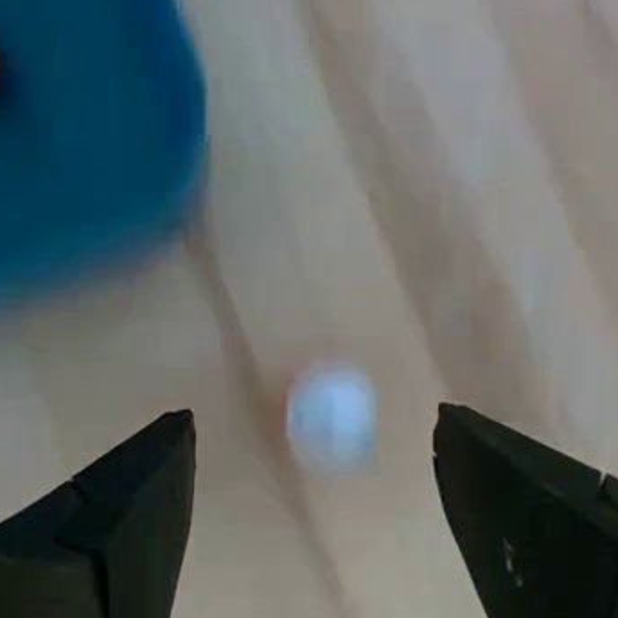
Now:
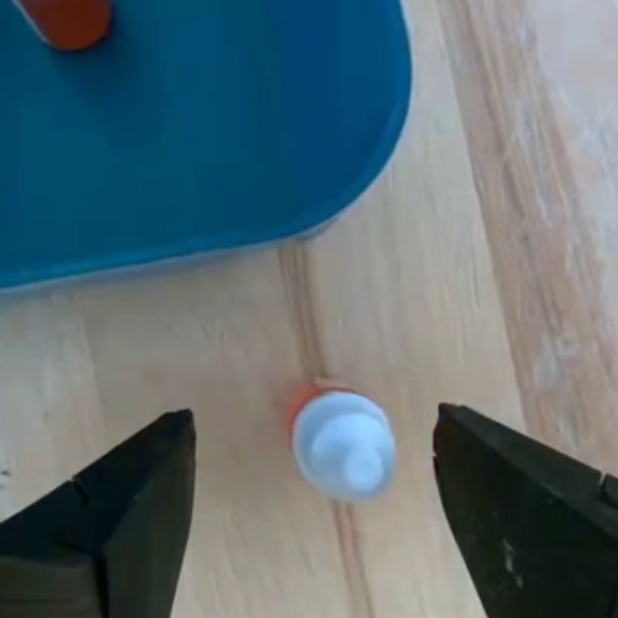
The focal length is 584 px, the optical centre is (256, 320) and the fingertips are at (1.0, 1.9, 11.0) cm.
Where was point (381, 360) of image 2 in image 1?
[298, 335]
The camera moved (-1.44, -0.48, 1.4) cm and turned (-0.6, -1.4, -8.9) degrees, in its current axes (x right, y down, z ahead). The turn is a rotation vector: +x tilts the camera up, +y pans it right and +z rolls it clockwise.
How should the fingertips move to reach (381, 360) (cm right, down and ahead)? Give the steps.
Match in image 1: (298, 335)
Lens distortion: small
With the camera's turn undone = (298, 335) rotated by (0.6, 1.4, 8.9) degrees = (310, 336)
Parallax in x = 310 - 381 = -71 px
Pixels from centre = 310 - 256 = 54 px
Depth = (focal length * move right - pixels from centre * move ahead) / parallax = (584 * (-1.44) - 54 * 1.4) / (-71) = (-840.96 - 75.6) / (-71) = -916.56 / (-71) = 12.9 cm
Right of the camera = (x - centre x) * depth / focal length = (381 - 256) * 12.9 / 584 = 2.8 cm
Down from the camera = (y - centre y) * depth / focal length = (360 - 320) * 12.9 / 584 = 0.9 cm
From the fingertips = (right, down, depth) - fingertips = (2.8, 0.9, 12.9) - (1.0, 1.9, 11.0) = (1.8, -1.0, 1.9) cm
Would the fingertips close on that exact spot? no
